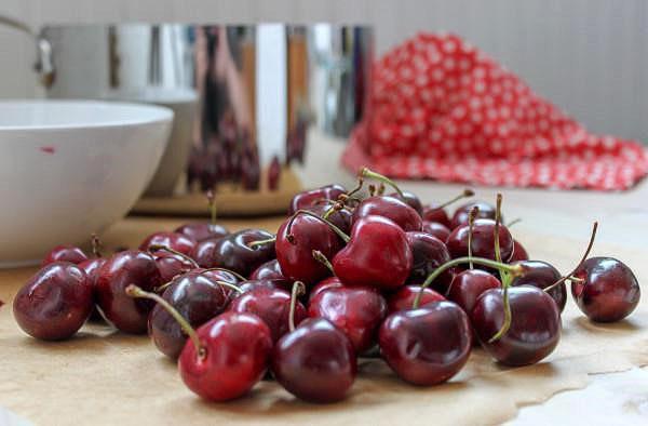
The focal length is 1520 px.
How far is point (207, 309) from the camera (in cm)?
46.2
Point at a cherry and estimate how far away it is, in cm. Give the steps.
Location: (427, 343)
Edges: (380, 353), (469, 332)
Size in pixels = sqrt((469 - 380)^2 + (353 - 332)^2) = 91 px
Real size: about 2.6 cm
Distance from the camera = focal length * real size / size in pixels = 1520 * 2.6 / 91 = 43.4 cm
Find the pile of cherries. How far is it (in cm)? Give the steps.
Location: (328, 294)
Edges: (17, 303), (635, 285)
Size in pixels = sqrt((635 - 17)^2 + (303 - 285)^2) = 618 px
Real size: about 18.9 cm
Distance from the camera = focal length * real size / size in pixels = 1520 * 18.9 / 618 = 46.5 cm
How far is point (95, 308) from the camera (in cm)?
51.0
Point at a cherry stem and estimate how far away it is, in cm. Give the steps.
Location: (464, 261)
Edges: (421, 284), (521, 265)
Size in pixels = sqrt((521 - 421)^2 + (284 - 265)^2) = 102 px
Real size: about 2.8 cm
Distance from the camera = focal length * real size / size in pixels = 1520 * 2.8 / 102 = 41.7 cm
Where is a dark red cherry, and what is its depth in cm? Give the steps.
Location: (226, 357)
Edges: (189, 388), (265, 323)
Size in pixels = sqrt((265 - 189)^2 + (388 - 323)^2) = 100 px
Real size: about 2.8 cm
Distance from the camera = focal length * real size / size in pixels = 1520 * 2.8 / 100 = 42.6 cm
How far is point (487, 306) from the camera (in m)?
0.455
